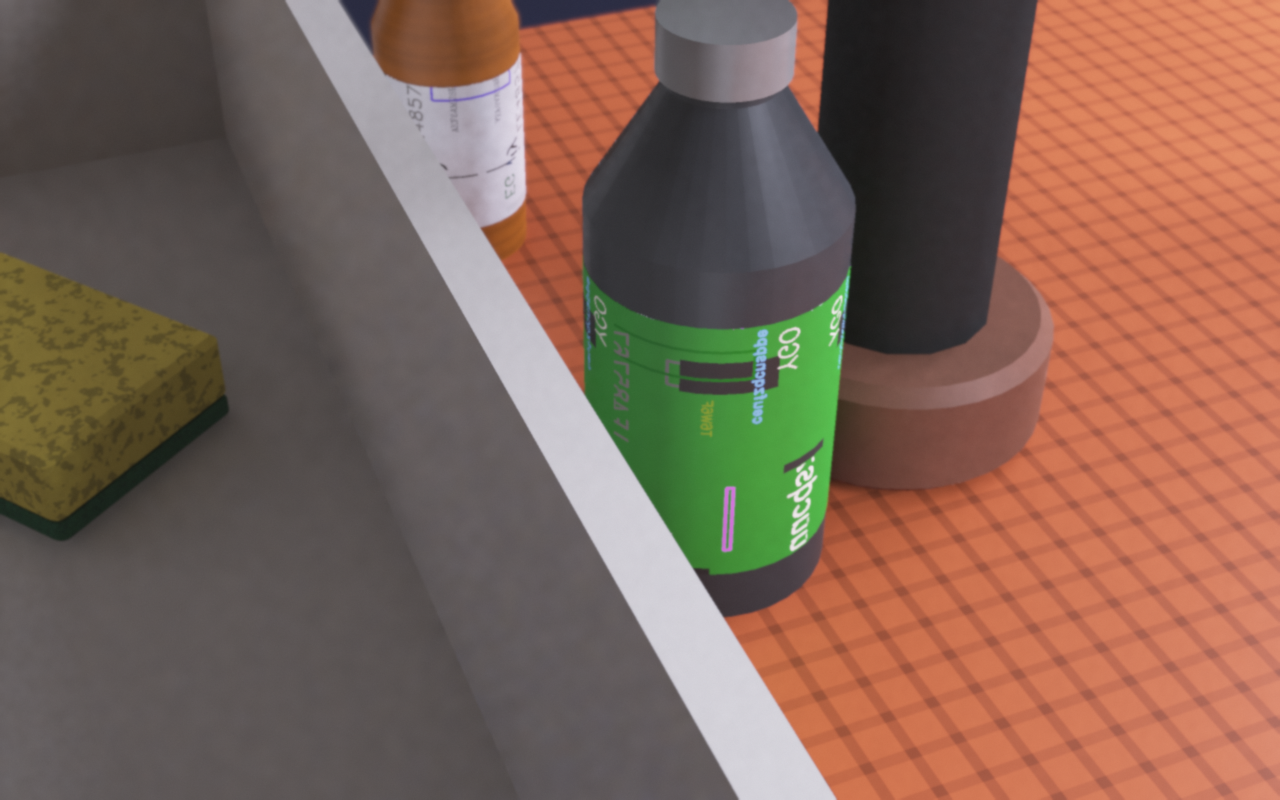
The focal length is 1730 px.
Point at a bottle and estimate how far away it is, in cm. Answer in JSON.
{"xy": [722, 299], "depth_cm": 37.1}
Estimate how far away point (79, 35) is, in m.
0.571
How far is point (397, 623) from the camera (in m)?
0.423
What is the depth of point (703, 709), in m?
0.246
